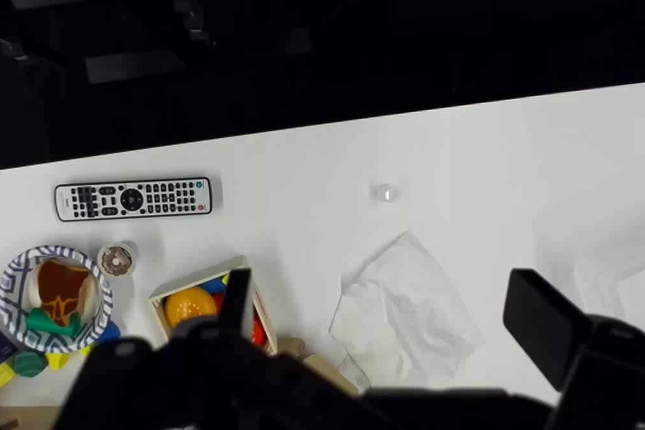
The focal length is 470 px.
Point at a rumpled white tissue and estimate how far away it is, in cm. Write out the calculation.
Location: (408, 315)
Endpoints: (357, 269), (451, 378)
Apparent size = sqrt((451 - 357)**2 + (378 - 269)**2) = 144 px
Real size ~ 23.0 cm
Distance from the camera = focal length * real size / apparent size = 470 * 23.0 / 144 = 75.1 cm
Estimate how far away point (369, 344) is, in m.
0.713
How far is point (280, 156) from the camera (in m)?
0.655
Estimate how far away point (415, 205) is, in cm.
68.1
